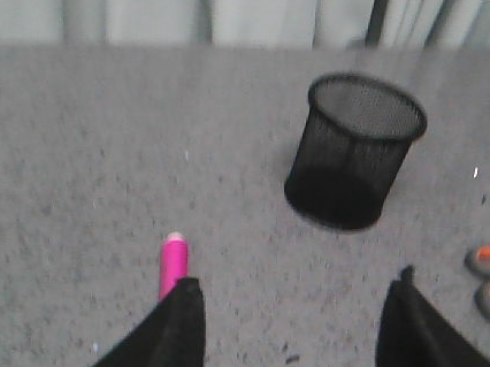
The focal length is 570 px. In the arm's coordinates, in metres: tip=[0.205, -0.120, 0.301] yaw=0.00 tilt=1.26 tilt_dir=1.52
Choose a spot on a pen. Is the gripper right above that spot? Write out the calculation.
Pen: at (173, 267)
Going straight down, the gripper lands: below the image
Gap right in the image ≈ -0.038 m
Gap up in the image ≈ 0.164 m
Image right, in the arm's axes = (cos(yaw), sin(yaw)) = (cos(0.00), sin(0.00)) = (1.000, 0.000)
Image up, in the arm's axes = (-sin(yaw), cos(yaw)) = (0.000, 1.000)
Move = gap right × image right + gap up × image up = -0.038 × (1.000, 0.000) + 0.164 × (0.000, 1.000) = (-0.038, 0.164) m
Target = tip + move = (0.205, -0.120) + (-0.038, 0.164) = (0.167, 0.044) m
Length of the move = √((-0.038)² + 0.164²) = 0.168 m
Lined up (within 0.02 m)? 0.168 ≥ 0.02, so no
